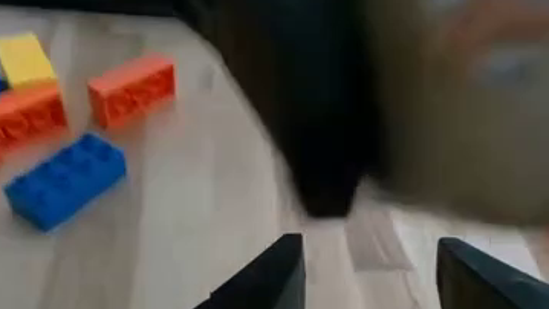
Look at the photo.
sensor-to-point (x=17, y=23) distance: 46.8 cm
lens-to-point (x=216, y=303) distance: 7.4 cm
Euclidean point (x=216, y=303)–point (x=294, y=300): 1.9 cm
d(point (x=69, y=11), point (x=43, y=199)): 25.7 cm
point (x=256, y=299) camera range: 7.4 cm
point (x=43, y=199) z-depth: 30.0 cm
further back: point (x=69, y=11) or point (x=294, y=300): Point (x=69, y=11)
